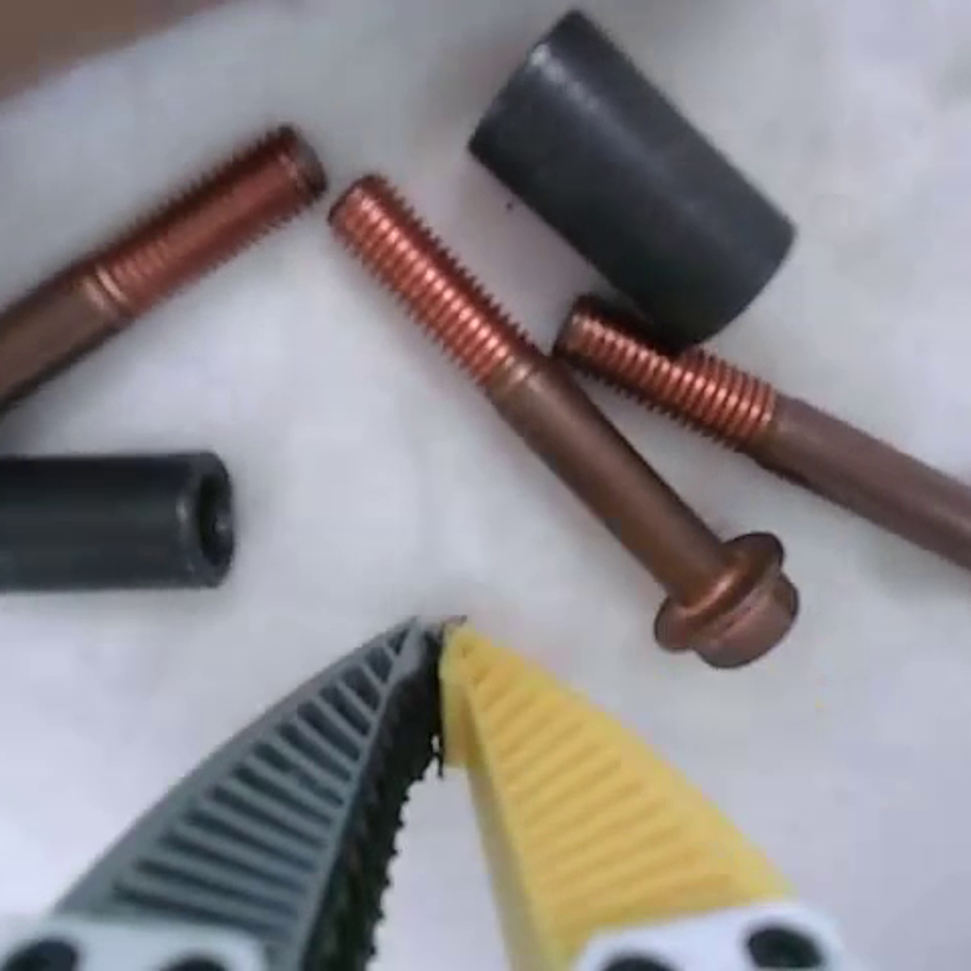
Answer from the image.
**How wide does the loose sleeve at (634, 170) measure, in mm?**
about 19 millimeters

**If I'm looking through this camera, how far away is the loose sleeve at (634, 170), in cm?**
about 10.4 centimeters

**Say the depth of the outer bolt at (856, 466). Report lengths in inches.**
about 4.7 inches

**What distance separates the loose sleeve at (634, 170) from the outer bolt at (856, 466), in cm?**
about 4.8 centimeters

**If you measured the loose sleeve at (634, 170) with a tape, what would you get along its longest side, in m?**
about 0.038 meters

